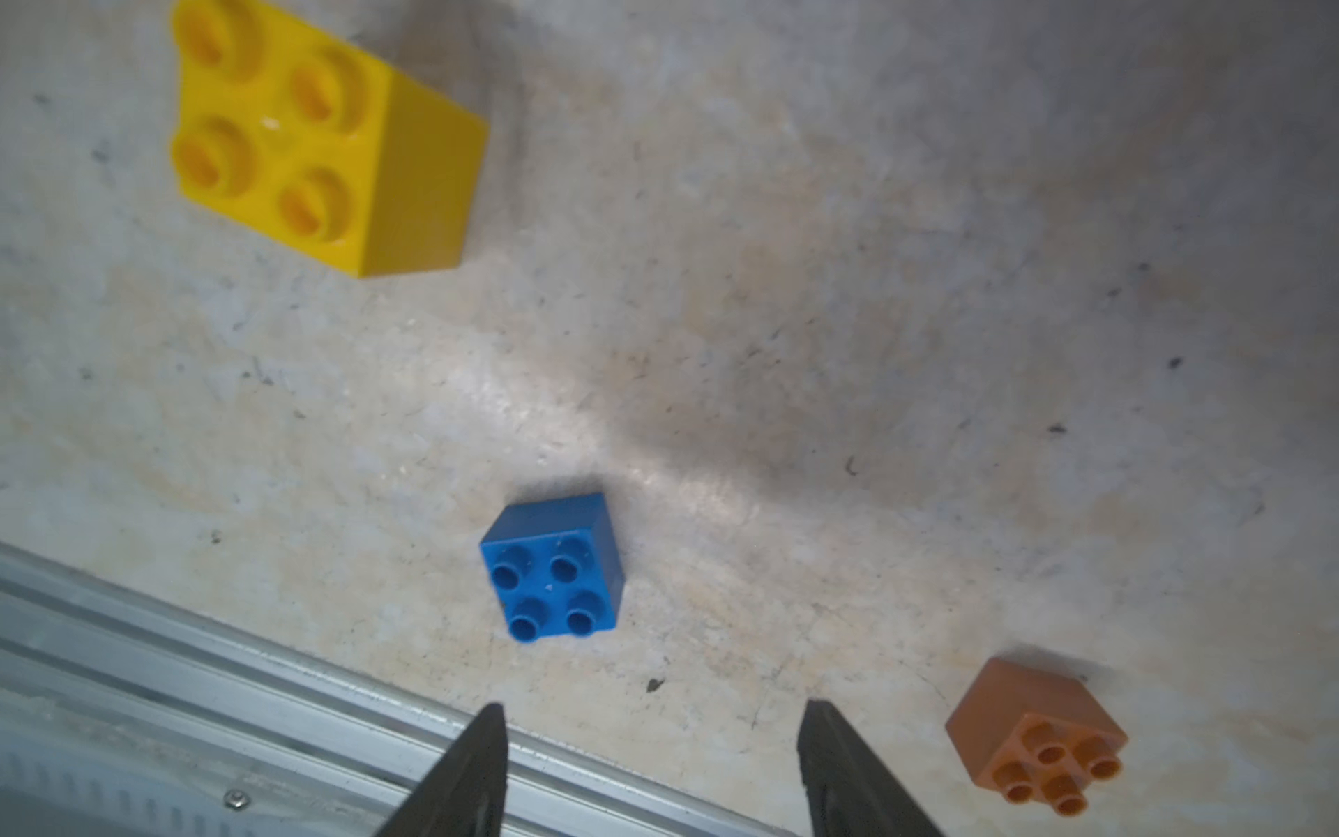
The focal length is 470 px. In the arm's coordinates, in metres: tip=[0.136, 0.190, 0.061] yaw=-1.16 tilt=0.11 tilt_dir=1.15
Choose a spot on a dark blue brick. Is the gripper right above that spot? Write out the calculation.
Dark blue brick: pixel (551, 553)
Spot straight below the gripper: (678, 552)
Offset right in the picture ≈ -0.032 m
Offset up in the picture ≈ 0.013 m
Picture right, in the arm's axes = (cos(yaw), sin(yaw)) = (cos(-1.16), sin(-1.16)) = (0.399, -0.917)
Picture up, in the arm's axes = (-sin(yaw), cos(yaw)) = (0.917, 0.399)
Move = offset right × picture right + offset up × picture up = -0.032 × (0.399, -0.917) + 0.013 × (0.917, 0.399) = (-0.001, 0.035) m
Goal = tip + move = (0.136, 0.190) + (-0.001, 0.035) = (0.135, 0.225) m
Distance to move = √((-0.001)² + 0.035²) = 0.035 m
Lined up (within 0.02 m)? 0.035 ≥ 0.02, so no
